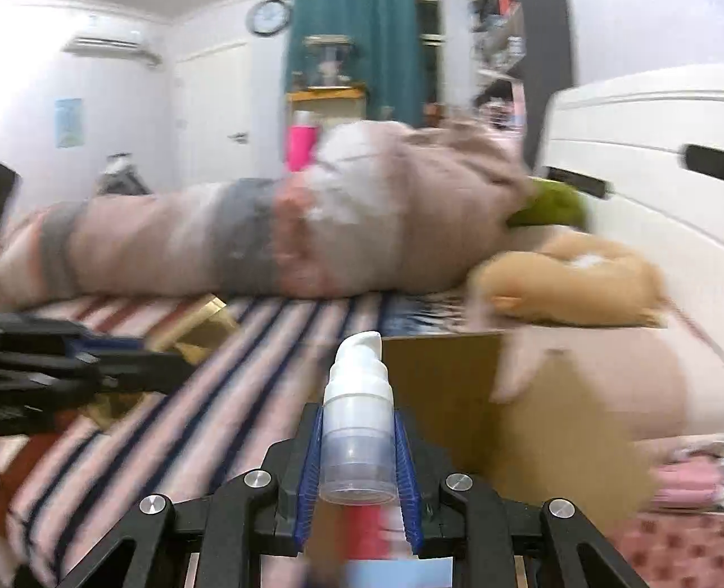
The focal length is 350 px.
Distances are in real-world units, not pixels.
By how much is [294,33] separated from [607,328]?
10.522ft

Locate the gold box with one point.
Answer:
(195, 326)

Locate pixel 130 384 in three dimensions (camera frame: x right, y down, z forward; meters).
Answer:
(-0.095, 0.035, 0.115)

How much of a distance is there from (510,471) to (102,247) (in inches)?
34.28

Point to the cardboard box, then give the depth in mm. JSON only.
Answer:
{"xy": [465, 393], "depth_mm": 259}

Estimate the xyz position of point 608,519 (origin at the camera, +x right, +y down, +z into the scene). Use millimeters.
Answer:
(130, 111, 115)

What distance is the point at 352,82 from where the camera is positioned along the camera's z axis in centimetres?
245.8

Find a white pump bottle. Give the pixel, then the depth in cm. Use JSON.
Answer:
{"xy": [358, 421], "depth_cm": 10.6}

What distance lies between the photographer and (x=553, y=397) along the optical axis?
0.217 metres

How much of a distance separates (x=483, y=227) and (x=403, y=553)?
1.808 ft

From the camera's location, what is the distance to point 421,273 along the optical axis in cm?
68.5

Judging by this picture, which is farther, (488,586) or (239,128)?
(239,128)

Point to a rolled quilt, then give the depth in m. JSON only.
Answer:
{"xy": [268, 236], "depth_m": 0.665}

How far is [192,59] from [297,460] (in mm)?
3902

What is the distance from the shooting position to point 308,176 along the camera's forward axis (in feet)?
2.301

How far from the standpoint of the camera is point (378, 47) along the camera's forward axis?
7.803 feet

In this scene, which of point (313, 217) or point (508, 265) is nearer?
point (508, 265)

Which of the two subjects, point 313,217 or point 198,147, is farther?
point 198,147

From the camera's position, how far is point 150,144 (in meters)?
2.666

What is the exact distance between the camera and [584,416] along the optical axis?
0.178m

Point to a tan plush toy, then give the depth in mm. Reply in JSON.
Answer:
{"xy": [572, 281], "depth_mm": 431}

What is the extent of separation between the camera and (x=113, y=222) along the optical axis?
25.75 inches
